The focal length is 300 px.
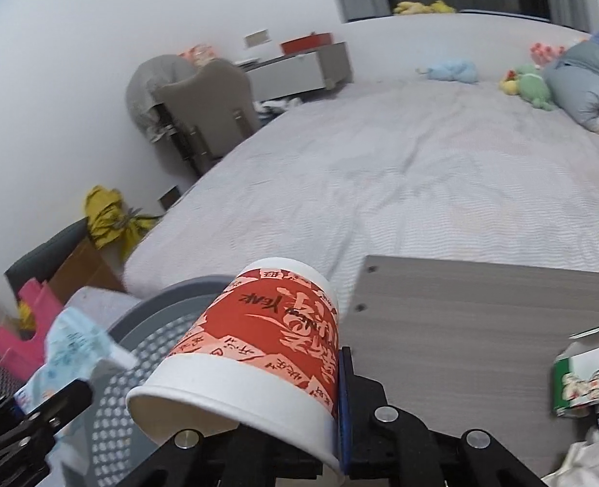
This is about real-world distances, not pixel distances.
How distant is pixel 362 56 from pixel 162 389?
68.57 inches

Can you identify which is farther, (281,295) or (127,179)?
(127,179)

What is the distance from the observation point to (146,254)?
2.111 ft

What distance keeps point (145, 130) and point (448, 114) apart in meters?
1.517

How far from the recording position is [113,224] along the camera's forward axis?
48.16 inches

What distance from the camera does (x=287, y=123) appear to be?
43.08 inches

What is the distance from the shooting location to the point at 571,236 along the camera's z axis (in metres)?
0.313

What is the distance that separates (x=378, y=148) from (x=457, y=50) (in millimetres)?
1084

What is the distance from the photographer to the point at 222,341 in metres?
0.083

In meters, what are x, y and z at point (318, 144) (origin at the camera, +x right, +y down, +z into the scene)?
(0.049, -0.284, 0.812)

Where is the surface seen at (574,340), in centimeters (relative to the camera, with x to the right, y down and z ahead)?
(17.0, 5.4, 11.7)

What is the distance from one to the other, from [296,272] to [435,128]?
0.779 metres

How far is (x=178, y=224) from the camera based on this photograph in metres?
0.692

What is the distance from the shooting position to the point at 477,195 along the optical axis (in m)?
0.448

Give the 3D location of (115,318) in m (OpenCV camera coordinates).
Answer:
(-0.464, 0.167, 0.620)

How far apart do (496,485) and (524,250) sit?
40.0 centimetres

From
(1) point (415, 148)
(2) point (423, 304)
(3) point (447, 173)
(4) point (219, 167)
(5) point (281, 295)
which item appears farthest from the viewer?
(4) point (219, 167)

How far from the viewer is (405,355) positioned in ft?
0.600

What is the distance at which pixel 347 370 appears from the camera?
0.096m

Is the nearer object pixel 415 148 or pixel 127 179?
pixel 415 148

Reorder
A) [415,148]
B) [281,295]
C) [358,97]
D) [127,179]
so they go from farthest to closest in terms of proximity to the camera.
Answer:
[127,179], [358,97], [415,148], [281,295]

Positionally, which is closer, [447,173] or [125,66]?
[447,173]
